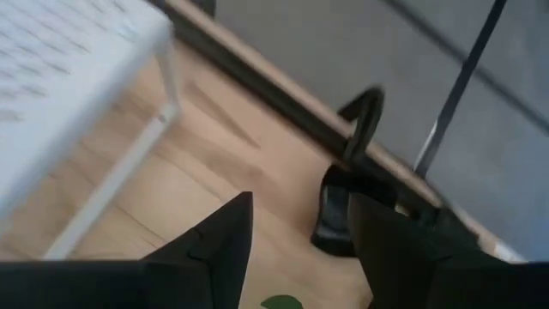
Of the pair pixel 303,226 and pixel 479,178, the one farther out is pixel 479,178.
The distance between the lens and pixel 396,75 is 1.41 m.
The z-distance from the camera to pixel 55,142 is 0.14 m.
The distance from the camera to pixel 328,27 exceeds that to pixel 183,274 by 1.33 m.
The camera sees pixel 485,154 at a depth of 1.47 m.
